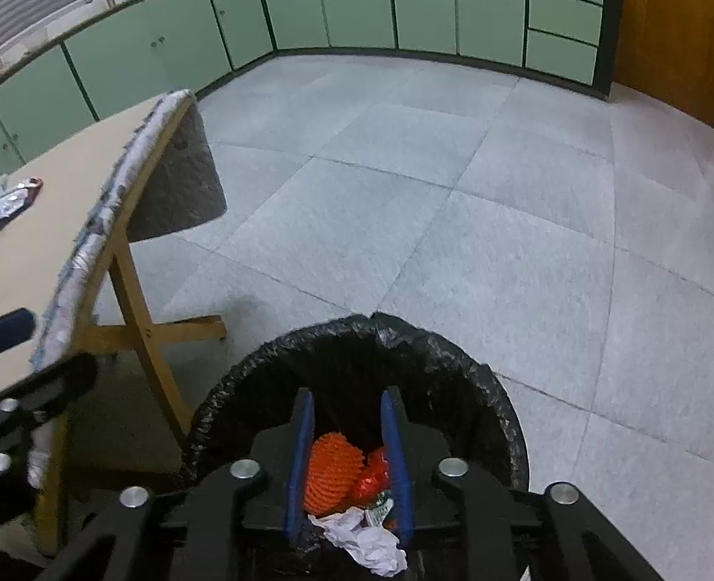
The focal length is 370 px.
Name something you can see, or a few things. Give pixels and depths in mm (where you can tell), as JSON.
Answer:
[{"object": "red wrapper", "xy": [374, 480], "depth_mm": 457}, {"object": "orange foam net", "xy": [332, 471]}, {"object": "crumpled white paper", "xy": [371, 547], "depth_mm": 377}, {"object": "black-lined trash bin", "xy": [473, 369], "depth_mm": 359}, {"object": "snack wrapper", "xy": [5, 207]}, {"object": "tan table", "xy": [23, 279]}]

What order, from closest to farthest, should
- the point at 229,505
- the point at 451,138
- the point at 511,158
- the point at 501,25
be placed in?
the point at 229,505, the point at 511,158, the point at 451,138, the point at 501,25

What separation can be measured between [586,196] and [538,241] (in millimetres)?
314

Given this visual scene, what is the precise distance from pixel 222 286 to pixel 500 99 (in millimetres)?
1393

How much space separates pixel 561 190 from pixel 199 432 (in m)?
1.115

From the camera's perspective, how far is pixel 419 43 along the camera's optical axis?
1.730 metres

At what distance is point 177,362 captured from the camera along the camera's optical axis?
763 mm

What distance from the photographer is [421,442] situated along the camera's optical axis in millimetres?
94

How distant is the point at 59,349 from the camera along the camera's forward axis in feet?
0.567

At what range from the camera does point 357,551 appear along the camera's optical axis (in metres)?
0.369

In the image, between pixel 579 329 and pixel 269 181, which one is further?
pixel 269 181

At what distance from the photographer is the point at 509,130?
1.223 metres

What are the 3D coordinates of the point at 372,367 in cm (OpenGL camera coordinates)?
(1.8, -8.7, -41.3)

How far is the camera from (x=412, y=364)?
38.2cm

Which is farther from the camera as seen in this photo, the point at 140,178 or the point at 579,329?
the point at 579,329

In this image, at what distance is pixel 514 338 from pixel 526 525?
707 millimetres

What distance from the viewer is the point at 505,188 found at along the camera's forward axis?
1003mm

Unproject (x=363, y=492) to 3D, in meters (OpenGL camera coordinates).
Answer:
(0.011, -0.272, -0.447)
